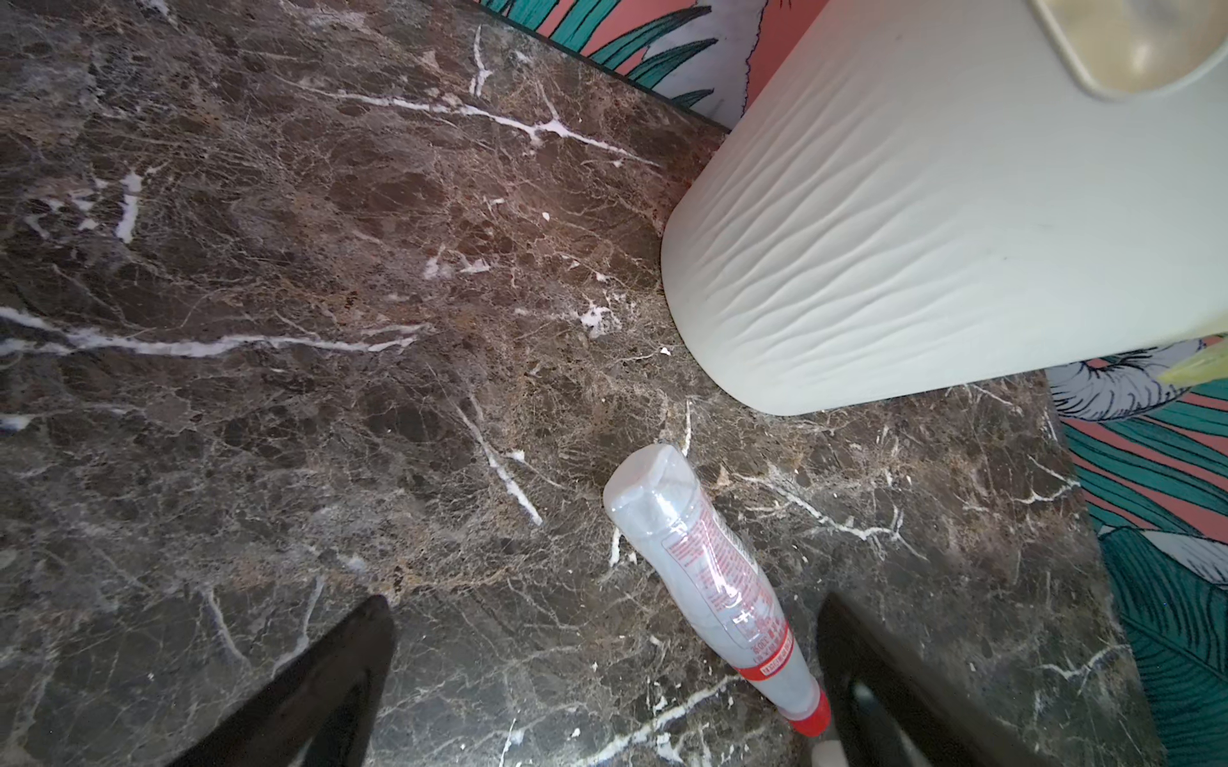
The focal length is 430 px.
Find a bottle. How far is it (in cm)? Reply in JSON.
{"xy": [659, 507], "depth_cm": 23.7}
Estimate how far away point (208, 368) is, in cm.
21.8
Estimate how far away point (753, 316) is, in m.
0.284
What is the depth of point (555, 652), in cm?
24.8
